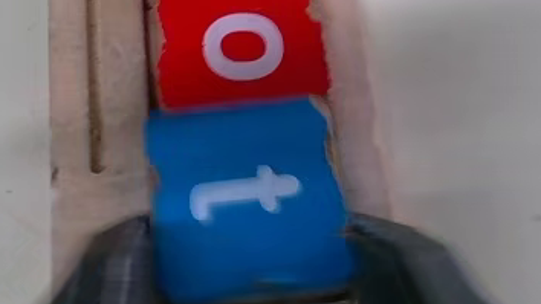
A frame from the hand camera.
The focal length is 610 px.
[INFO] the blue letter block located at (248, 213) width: 0.029 m.
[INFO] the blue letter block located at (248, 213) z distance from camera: 0.094 m.
